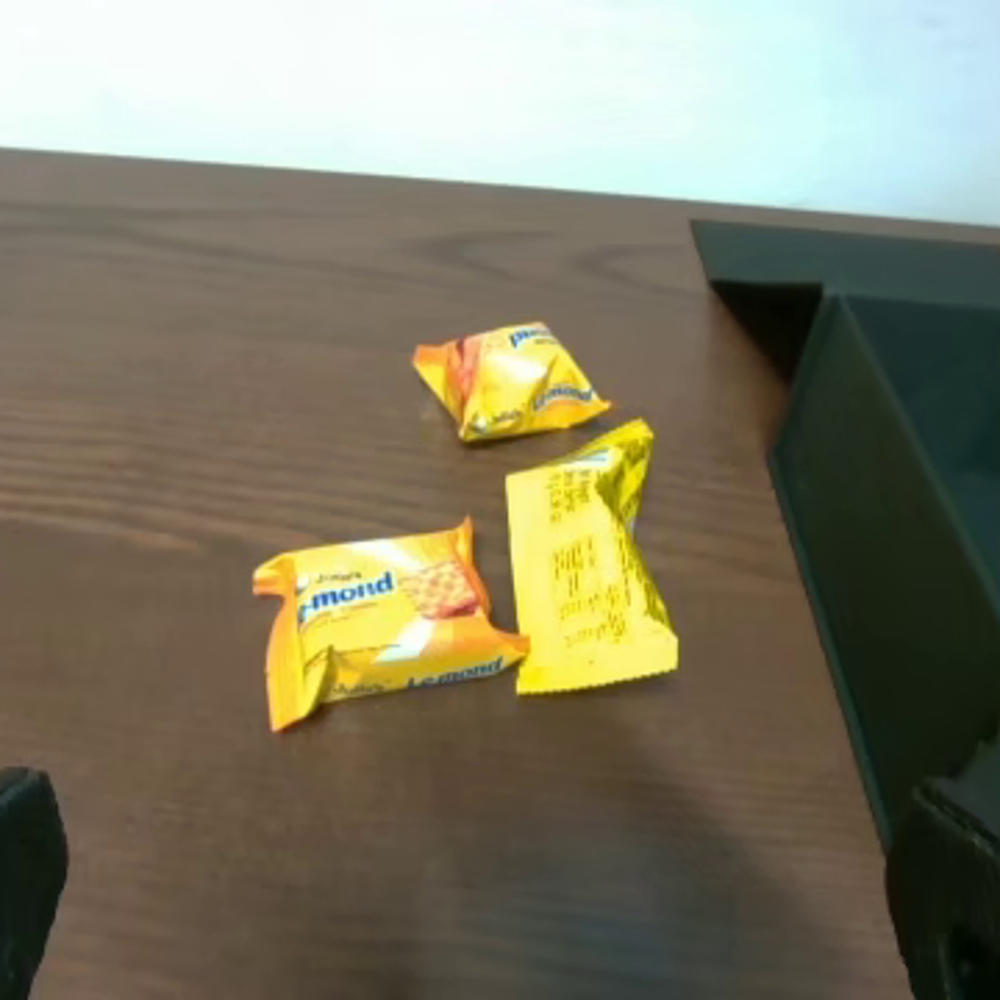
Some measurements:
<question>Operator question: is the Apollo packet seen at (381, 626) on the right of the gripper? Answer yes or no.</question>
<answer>No.</answer>
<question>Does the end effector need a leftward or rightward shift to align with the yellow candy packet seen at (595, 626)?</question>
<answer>right</answer>
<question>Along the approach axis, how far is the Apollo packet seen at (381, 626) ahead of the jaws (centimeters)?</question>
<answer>15.9</answer>
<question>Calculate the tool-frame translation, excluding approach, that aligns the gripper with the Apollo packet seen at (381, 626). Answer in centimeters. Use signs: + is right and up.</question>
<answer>[-2.6, -8.2]</answer>
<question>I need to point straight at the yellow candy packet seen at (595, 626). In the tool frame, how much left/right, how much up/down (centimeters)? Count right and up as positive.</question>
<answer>[3.9, -8.5]</answer>
